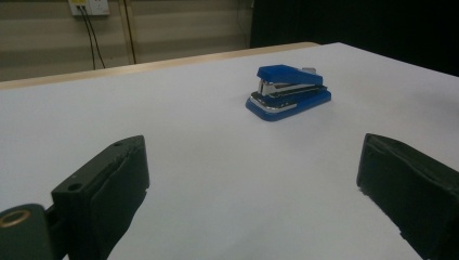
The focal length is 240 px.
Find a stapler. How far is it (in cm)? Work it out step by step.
Pixel: (292, 91)
Opposite edges: (245, 102), (319, 76)
Size in the image = √((319 - 245)² + (102 - 76)²) = 78 px
Actual size ≈ 11.3 cm
Distance = focal length × actual size / size in the image = 240 × 11.3 / 78 = 34.8 cm
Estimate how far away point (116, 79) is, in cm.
37.2
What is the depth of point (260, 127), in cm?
28.9
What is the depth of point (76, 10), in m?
1.154
